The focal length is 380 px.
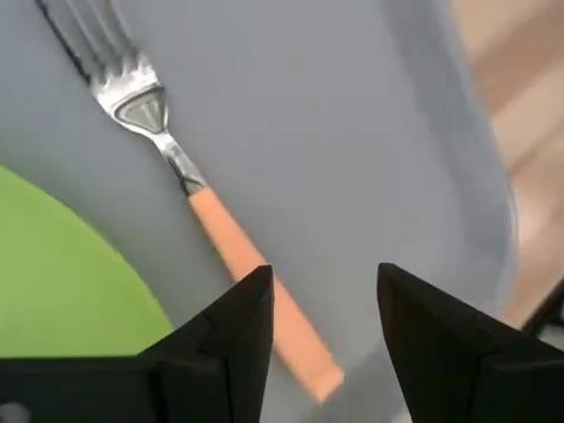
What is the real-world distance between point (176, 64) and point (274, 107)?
0.045m

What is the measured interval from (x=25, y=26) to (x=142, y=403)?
147 millimetres

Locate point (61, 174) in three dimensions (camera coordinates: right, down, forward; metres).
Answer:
(-0.080, -0.013, 0.140)

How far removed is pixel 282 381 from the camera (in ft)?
0.603

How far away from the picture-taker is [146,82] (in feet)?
0.491

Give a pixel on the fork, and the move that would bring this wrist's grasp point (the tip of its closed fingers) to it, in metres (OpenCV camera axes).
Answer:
[194, 194], offset (-0.049, -0.027, 0.050)

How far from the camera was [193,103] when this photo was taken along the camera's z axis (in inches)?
6.23

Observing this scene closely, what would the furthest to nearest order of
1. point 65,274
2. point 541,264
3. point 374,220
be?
1. point 541,264
2. point 374,220
3. point 65,274

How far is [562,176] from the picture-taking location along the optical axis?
27.4 centimetres

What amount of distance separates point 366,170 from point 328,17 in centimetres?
7.7

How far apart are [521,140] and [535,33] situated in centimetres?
7.2

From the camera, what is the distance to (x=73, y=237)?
127 mm

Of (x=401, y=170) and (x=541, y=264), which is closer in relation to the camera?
(x=401, y=170)

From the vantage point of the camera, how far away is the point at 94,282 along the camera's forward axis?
13.2cm

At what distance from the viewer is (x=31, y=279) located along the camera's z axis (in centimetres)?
12.8

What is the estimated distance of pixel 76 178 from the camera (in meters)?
0.142

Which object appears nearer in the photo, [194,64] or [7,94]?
[7,94]

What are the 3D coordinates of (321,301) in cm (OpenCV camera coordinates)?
(2.0, 4.5, 19.1)
